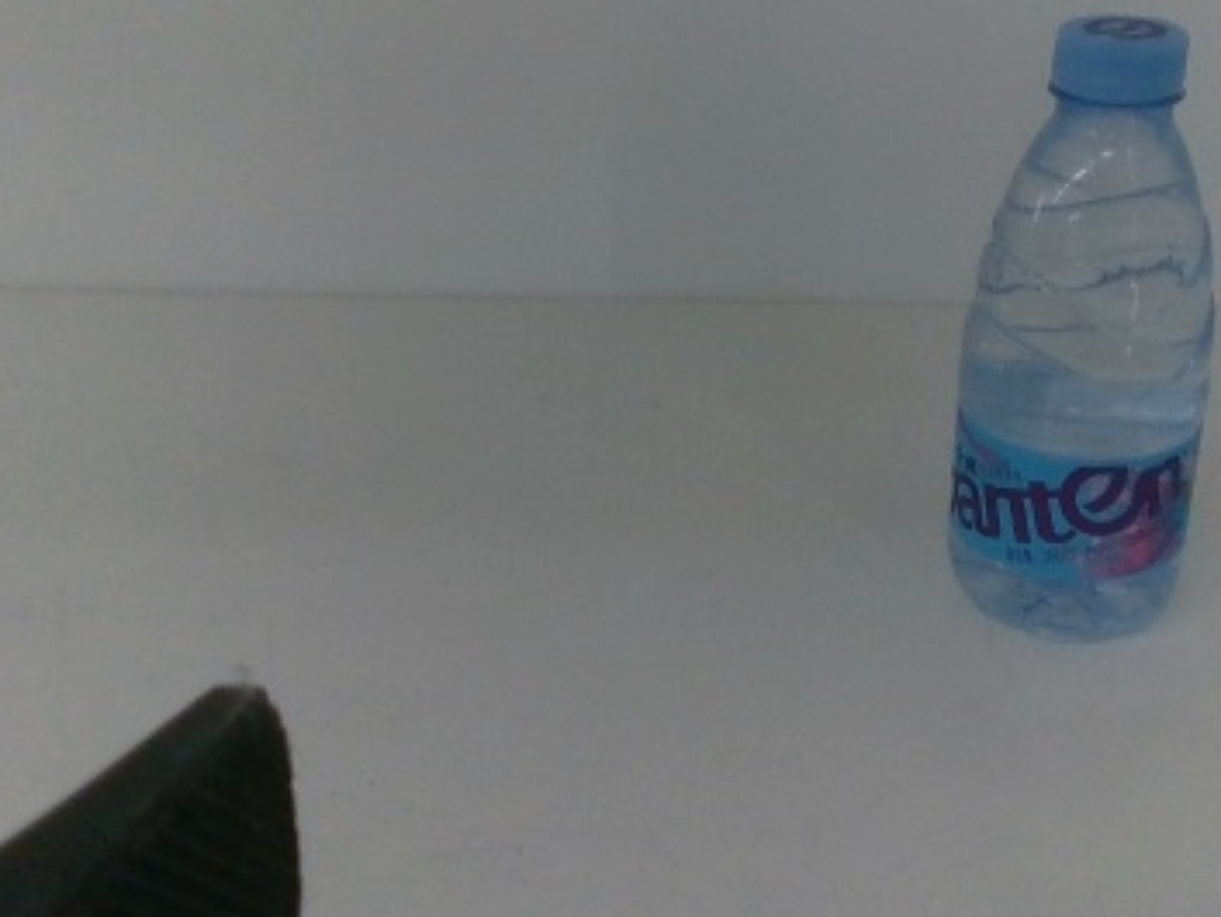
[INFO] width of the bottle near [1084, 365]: 0.064m.
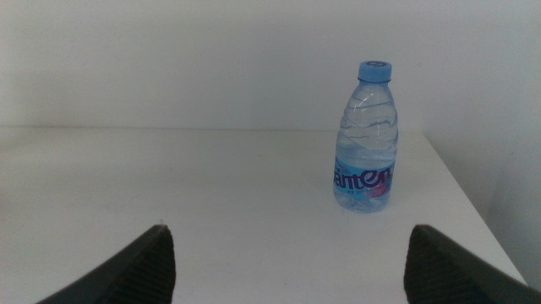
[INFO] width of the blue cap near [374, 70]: 0.031m.
